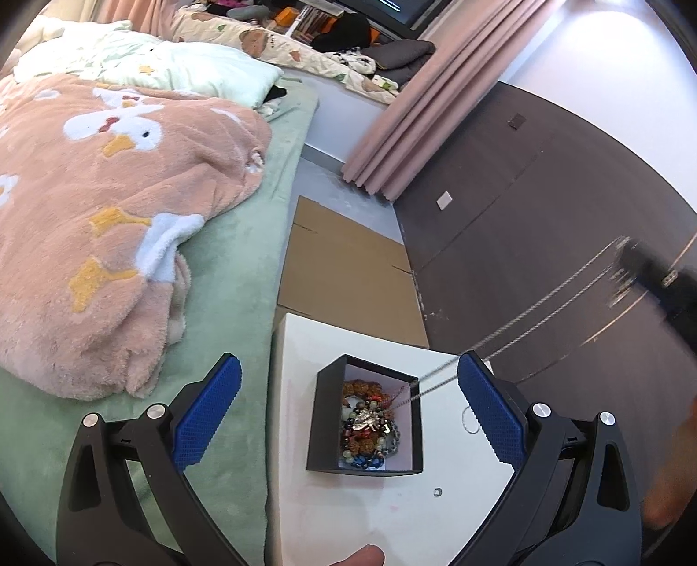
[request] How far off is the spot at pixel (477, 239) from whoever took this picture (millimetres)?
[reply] 1108 mm
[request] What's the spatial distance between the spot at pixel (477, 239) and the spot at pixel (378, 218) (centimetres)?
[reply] 69.7 cm
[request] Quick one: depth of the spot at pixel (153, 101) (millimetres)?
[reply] 358 mm
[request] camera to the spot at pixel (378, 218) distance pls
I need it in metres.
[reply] 1.643 m
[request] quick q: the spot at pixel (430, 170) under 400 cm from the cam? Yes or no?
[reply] Yes
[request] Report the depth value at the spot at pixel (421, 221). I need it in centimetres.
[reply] 153.6 cm
